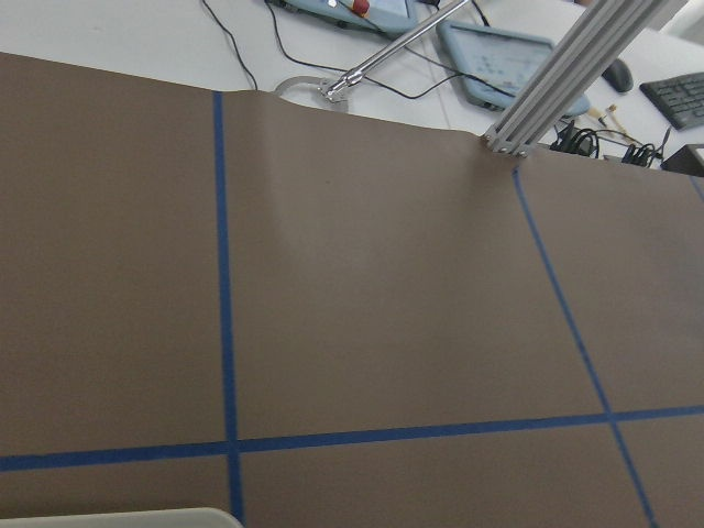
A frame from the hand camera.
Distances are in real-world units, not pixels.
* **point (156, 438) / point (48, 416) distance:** 3.1 inches
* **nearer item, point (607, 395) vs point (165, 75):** Point (607, 395)
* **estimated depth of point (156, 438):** 15.3 inches
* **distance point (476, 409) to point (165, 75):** 23.6 inches
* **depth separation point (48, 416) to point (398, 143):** 11.1 inches
